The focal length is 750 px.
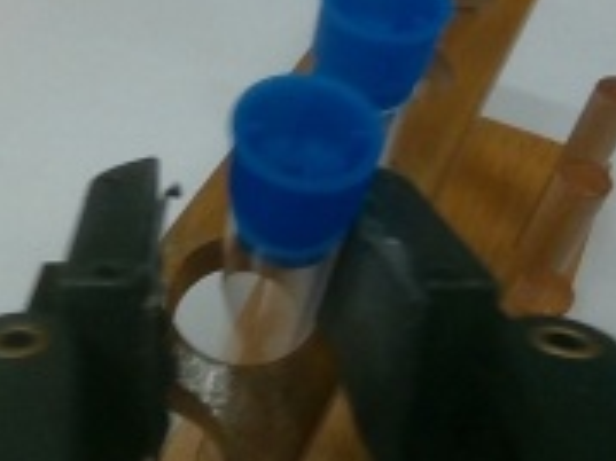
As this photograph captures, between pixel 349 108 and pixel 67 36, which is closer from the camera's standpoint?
pixel 349 108

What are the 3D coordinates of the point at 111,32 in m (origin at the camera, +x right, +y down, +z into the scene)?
(-0.077, -0.078, 0.284)

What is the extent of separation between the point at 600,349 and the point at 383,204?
28 millimetres

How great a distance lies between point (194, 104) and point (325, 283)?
7.25 inches

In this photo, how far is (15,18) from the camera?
287mm

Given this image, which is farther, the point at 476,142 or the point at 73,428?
the point at 476,142

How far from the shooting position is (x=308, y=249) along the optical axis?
0.081 m

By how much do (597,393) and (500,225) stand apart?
15.3 centimetres

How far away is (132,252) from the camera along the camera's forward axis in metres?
0.077

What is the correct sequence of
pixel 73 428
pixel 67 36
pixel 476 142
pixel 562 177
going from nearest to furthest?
pixel 73 428, pixel 562 177, pixel 476 142, pixel 67 36

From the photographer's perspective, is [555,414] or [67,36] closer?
[555,414]

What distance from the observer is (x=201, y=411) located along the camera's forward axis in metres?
0.086

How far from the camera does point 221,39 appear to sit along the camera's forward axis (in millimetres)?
285

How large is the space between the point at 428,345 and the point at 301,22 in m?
0.237

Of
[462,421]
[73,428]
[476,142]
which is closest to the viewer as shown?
[73,428]

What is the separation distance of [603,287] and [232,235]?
0.557ft

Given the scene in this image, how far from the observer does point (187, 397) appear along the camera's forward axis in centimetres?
8.7

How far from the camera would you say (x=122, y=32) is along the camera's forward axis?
0.284 meters

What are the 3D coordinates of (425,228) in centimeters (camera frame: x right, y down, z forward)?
(1.2, 0.0, 8.6)

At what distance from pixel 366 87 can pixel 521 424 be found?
1.45 inches

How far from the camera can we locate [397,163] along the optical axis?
0.121 m

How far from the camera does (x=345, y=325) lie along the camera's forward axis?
0.089 meters

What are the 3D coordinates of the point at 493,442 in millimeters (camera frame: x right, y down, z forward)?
(16, 19, 73)
